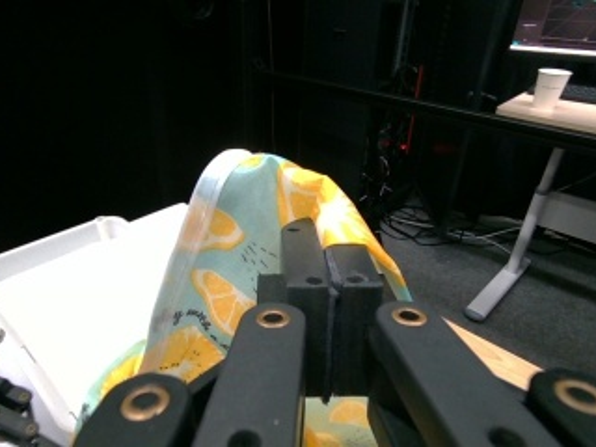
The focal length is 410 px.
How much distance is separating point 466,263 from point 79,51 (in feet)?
5.373

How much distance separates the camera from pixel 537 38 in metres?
1.383

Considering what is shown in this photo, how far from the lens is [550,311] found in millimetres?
1535

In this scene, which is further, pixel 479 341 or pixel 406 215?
pixel 406 215

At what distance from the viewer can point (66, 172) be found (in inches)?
45.00

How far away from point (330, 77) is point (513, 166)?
38.65 inches

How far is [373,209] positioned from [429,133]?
0.440 m

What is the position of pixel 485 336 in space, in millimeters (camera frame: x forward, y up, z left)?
(1413, -387, -641)

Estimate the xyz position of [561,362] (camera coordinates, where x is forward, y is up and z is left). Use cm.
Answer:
(133.7, -44.9, -85.0)

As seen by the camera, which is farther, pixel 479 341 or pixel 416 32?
pixel 416 32

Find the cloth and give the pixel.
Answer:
(259, 231)

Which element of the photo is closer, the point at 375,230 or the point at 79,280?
the point at 79,280

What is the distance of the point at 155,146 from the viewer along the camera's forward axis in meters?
1.360

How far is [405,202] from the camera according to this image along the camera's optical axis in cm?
219.8

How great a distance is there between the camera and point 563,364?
4.357 ft

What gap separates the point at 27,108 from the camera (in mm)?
1005

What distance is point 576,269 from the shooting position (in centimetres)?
178.2

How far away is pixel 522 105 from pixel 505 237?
92.1 centimetres
